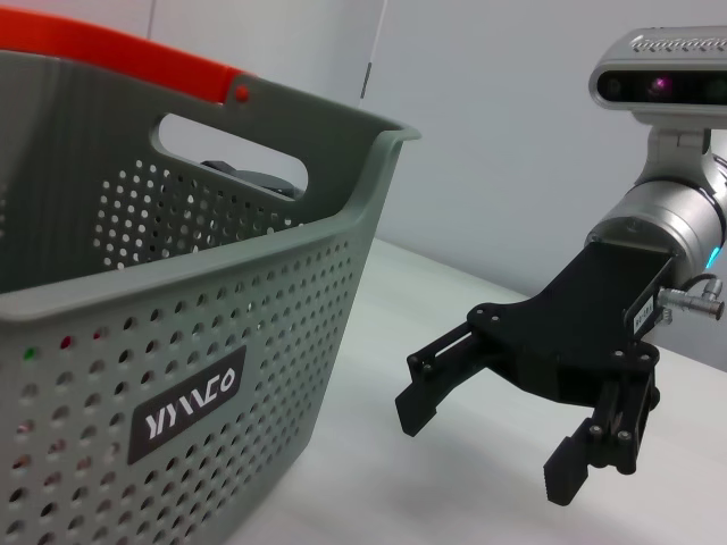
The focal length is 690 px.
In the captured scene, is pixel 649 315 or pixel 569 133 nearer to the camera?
pixel 649 315

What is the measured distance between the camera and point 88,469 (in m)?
0.196

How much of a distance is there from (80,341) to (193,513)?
118 mm

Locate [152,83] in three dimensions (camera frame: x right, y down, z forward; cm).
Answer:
(-12.3, -11.8, 42.3)

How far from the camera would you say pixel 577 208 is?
2.602 feet

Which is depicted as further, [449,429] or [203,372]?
[449,429]

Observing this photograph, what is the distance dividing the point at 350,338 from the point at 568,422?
0.178m

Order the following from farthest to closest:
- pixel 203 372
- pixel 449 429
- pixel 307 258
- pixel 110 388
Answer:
pixel 449 429 → pixel 307 258 → pixel 203 372 → pixel 110 388

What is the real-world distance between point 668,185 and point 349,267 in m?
0.186

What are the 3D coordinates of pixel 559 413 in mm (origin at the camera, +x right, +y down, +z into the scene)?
(154, 104, 530)

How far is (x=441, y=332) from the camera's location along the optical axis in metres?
0.623

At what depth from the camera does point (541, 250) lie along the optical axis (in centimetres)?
81.6

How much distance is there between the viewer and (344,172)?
386 mm

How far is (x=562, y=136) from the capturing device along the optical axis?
2.562 feet

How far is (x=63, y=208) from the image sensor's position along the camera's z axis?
453 millimetres

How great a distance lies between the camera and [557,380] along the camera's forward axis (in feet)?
1.029

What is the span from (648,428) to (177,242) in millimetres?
386

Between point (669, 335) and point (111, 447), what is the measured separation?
0.764m

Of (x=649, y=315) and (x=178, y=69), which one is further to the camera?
(x=178, y=69)

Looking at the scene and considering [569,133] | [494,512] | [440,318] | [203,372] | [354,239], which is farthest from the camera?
[569,133]

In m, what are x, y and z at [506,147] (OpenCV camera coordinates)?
(0.173, -0.151, 0.803)

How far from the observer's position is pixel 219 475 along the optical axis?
0.896 feet

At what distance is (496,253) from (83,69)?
1.758 feet
